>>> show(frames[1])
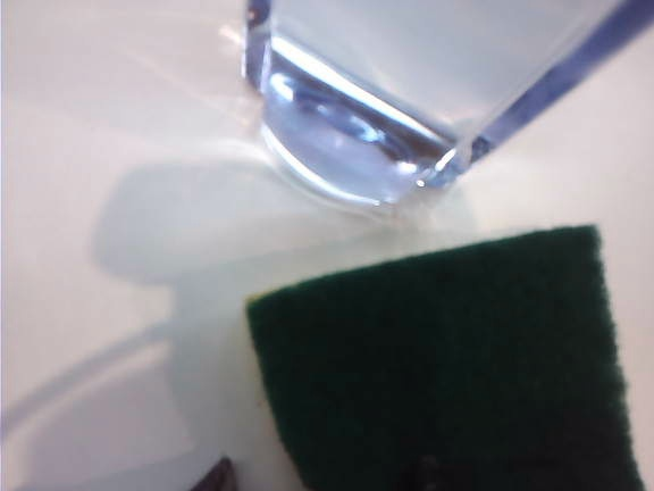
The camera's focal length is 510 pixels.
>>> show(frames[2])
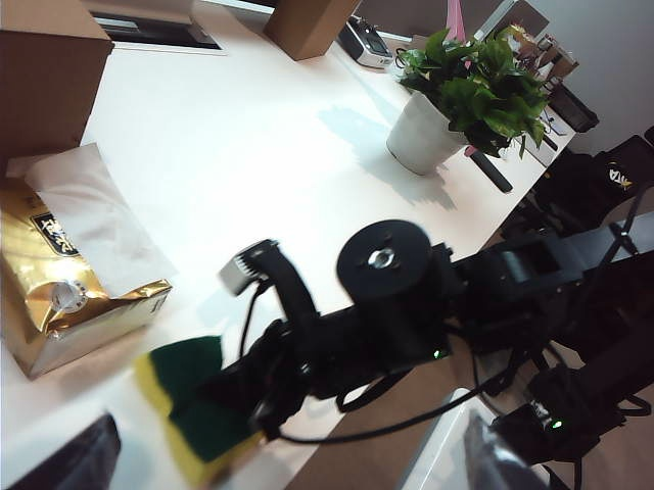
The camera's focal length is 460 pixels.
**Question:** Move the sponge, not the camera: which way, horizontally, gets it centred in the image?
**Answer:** right

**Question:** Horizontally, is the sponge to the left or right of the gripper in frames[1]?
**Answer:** right

